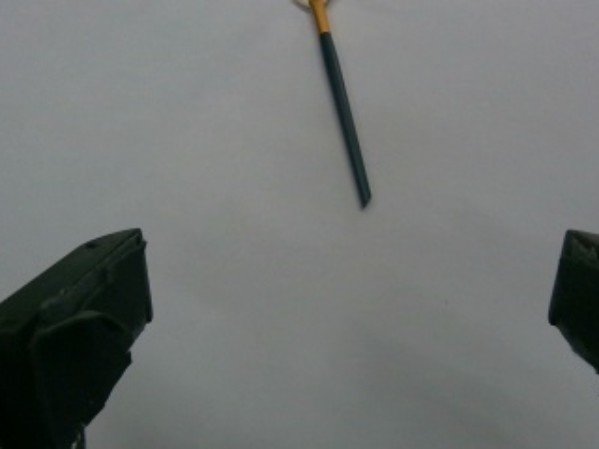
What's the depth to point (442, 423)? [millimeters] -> It's roughly 140 mm from the lens.
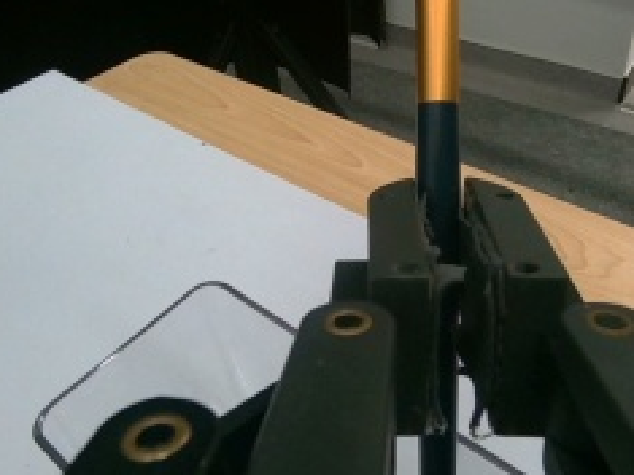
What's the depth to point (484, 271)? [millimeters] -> It's roughly 81 mm from the lens.
